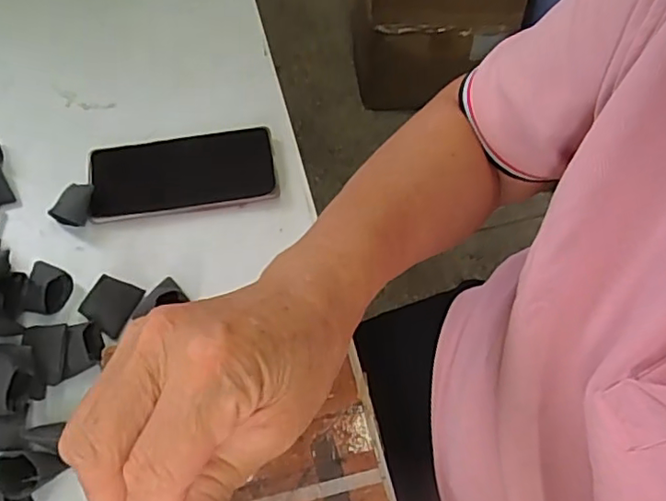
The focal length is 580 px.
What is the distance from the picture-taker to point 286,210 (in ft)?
1.690

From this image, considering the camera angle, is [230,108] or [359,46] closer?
[230,108]

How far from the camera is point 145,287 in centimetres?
47.1

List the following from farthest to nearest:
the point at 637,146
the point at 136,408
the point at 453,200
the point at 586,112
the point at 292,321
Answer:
the point at 453,200
the point at 586,112
the point at 637,146
the point at 292,321
the point at 136,408

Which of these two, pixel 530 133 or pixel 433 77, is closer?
pixel 530 133

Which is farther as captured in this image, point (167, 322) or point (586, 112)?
point (586, 112)

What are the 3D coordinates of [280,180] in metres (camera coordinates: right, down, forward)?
(-0.048, -0.063, 0.532)

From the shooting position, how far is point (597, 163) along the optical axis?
0.836 feet

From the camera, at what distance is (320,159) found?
1.471 metres

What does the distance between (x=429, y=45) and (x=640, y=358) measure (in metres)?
1.185

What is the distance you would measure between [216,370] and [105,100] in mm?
470

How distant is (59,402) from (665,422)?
1.286 feet

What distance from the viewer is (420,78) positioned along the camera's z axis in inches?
54.32

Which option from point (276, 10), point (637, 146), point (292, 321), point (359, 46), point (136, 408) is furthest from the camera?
point (276, 10)

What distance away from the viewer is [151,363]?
0.179 metres

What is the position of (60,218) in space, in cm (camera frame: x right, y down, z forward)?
(-23.0, -2.7, 49.4)

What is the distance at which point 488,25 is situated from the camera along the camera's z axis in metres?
1.283

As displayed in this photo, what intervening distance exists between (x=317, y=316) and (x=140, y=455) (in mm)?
76

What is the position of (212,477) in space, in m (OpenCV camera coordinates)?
(-0.038, 0.071, 0.184)

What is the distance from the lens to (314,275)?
0.234m

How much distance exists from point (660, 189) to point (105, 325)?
1.248 ft

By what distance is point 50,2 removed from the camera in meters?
0.641

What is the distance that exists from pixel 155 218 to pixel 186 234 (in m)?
0.030
